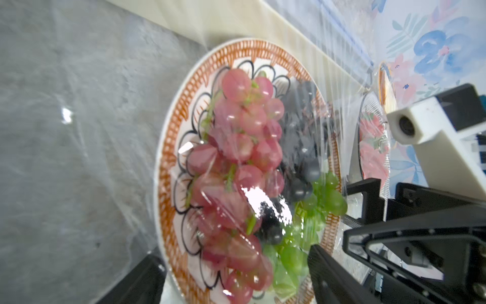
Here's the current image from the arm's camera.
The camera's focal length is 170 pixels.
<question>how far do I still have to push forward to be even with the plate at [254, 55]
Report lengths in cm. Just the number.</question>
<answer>7.5</answer>
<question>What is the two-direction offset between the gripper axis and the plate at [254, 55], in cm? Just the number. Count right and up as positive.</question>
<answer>(+1.0, +9.2)</answer>
